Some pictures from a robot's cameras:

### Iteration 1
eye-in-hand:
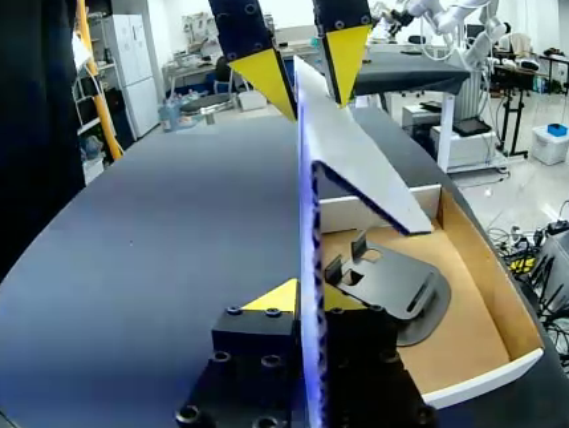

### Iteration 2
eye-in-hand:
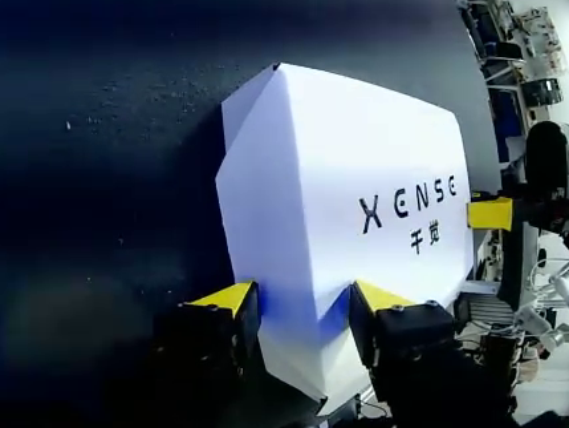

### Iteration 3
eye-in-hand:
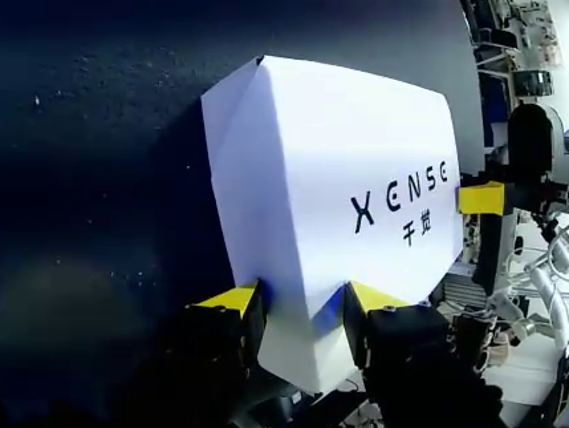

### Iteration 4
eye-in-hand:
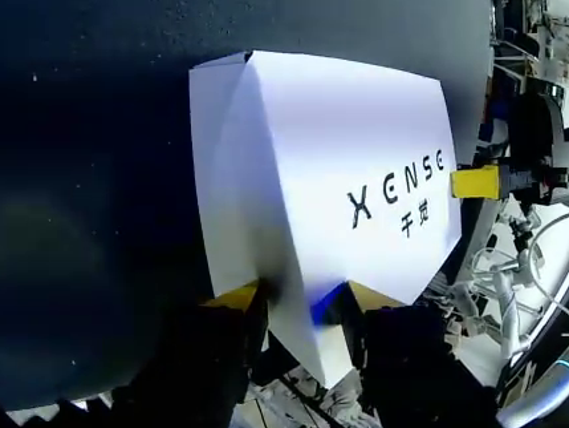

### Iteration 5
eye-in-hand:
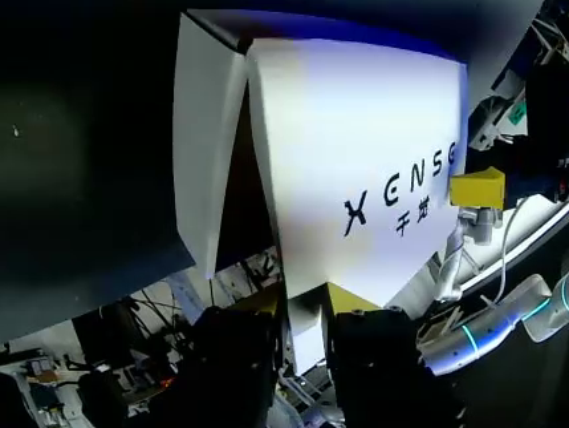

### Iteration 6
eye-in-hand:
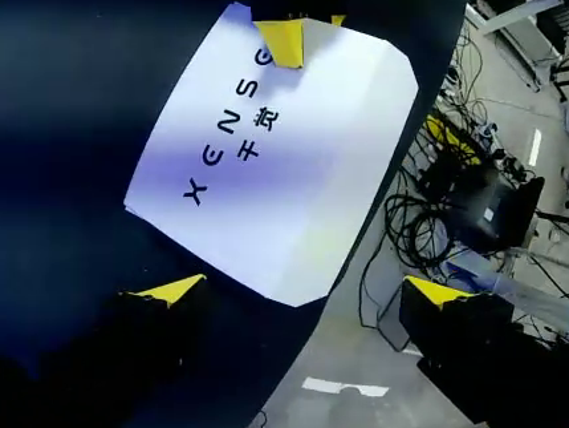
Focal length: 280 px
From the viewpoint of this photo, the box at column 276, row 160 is 17.4 cm away.
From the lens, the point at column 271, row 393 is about 30.5 cm away.
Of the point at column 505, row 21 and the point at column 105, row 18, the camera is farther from the point at column 505, row 21.
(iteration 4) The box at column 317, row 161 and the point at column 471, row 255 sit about 165.8 cm from each other.
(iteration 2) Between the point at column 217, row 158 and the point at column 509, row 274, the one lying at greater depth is the point at column 509, row 274.
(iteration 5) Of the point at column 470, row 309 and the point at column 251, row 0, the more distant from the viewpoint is the point at column 470, row 309.
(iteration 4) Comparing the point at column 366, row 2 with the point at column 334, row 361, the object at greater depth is the point at column 366, row 2.
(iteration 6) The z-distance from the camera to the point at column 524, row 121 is 118.3 cm.
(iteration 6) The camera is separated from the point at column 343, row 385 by 125.5 cm.
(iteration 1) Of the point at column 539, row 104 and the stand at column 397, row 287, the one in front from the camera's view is the stand at column 397, row 287.
